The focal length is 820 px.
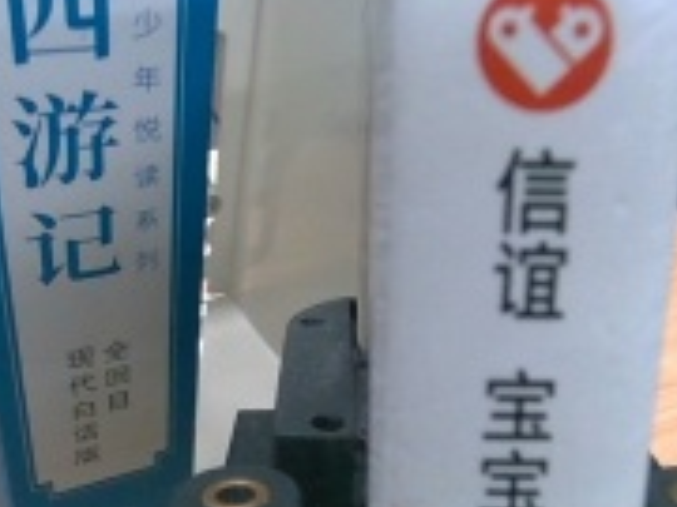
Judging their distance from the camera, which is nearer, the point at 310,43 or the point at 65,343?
the point at 65,343

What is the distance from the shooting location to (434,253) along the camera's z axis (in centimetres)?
5.5

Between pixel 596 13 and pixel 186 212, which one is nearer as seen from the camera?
pixel 596 13

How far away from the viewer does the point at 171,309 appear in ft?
0.35

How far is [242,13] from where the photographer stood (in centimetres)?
28.4

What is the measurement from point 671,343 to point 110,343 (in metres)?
0.33

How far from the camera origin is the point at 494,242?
0.05m

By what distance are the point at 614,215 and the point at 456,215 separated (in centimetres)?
1.0

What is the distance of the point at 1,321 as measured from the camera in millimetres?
96

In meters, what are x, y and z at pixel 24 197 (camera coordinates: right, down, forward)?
(-0.034, -0.006, 0.088)

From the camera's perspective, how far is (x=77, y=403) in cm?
10.7

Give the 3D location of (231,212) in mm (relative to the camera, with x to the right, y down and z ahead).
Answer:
(-42, -16, 326)

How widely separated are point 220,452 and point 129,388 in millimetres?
172

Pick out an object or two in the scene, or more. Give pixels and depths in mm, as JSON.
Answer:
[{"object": "blue-spined book", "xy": [47, 193], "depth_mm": 89}]

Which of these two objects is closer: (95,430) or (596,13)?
(596,13)

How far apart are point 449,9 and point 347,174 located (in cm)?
20.8

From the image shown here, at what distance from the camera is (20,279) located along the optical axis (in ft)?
0.31

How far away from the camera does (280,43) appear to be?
0.28m
